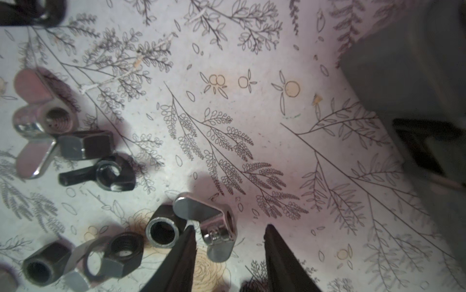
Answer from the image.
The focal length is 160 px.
From the camera's view, the silver wing nut seen at (209, 219) is located, with respect to the hand, on the left.
To line up with the hex nut seen at (162, 232), the gripper should sidestep left.
